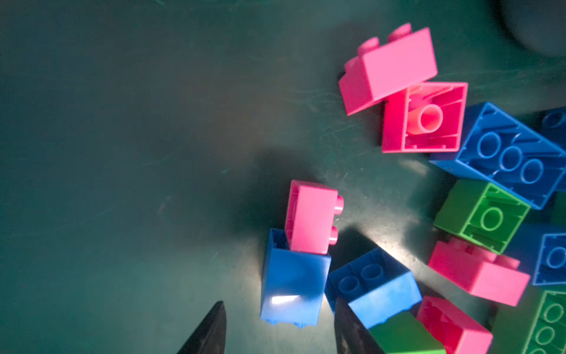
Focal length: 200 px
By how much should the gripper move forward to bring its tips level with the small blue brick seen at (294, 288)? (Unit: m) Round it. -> 0.01 metres
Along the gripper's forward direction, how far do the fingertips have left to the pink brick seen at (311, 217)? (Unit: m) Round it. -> 0.02 metres
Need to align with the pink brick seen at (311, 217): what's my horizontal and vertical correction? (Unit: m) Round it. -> Right: 0.02 metres, then up: 0.03 metres
